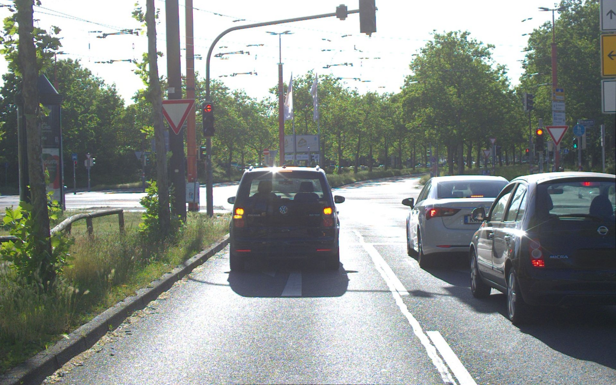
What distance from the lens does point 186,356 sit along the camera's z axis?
9145 millimetres

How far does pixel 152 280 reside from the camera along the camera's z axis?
14.0 metres

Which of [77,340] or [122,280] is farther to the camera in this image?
[122,280]

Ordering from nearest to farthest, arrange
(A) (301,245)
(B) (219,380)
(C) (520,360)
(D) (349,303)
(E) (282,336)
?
(B) (219,380)
(C) (520,360)
(E) (282,336)
(D) (349,303)
(A) (301,245)

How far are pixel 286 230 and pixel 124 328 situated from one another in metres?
6.22

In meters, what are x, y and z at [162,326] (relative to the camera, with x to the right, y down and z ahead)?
(-1.42, 1.36, 10.93)

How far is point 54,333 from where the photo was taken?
9.50 meters

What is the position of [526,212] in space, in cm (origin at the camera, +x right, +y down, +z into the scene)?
(230, 24, 1145)

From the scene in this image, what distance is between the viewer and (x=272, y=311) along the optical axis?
12.1 m

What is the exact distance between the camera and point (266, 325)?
1094 centimetres

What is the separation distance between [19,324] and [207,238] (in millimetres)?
12044

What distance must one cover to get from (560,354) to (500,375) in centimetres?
121

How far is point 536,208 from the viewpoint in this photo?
1086cm

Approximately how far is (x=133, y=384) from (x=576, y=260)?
468 centimetres

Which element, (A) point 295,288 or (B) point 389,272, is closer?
(A) point 295,288

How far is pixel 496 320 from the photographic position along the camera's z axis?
11.6 m

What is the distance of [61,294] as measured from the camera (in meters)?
11.3

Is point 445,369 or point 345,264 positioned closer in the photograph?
point 445,369

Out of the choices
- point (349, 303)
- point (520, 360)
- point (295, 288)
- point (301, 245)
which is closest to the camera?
point (520, 360)

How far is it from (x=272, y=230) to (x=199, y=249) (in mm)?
3176

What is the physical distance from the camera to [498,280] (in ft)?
40.3

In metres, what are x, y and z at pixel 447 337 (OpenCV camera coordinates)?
(1.32, 1.38, 10.26)

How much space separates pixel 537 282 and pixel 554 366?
1903mm
